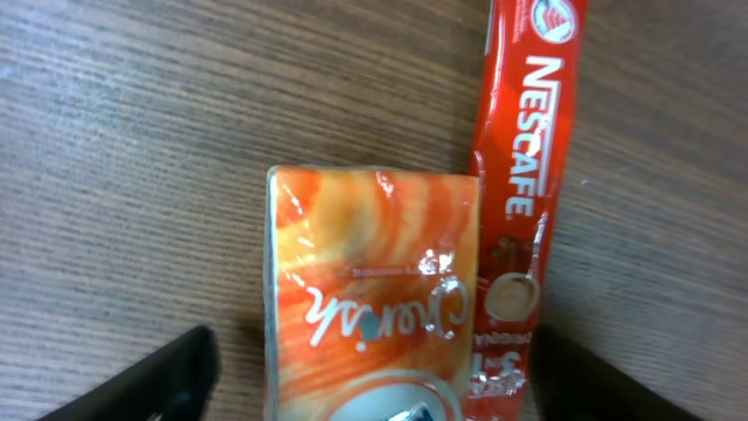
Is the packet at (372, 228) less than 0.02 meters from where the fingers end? nope
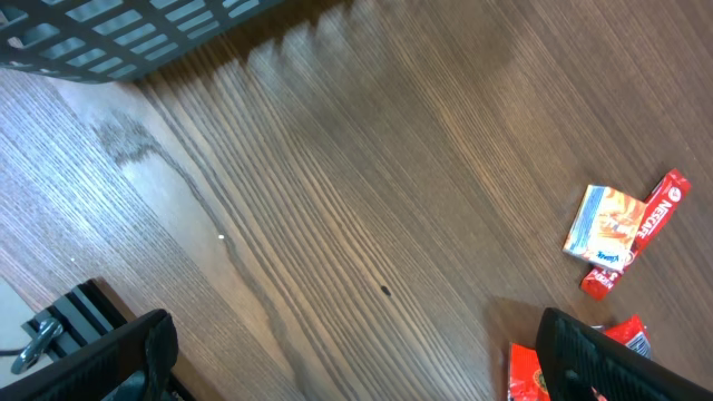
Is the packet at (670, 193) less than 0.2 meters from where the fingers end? nope
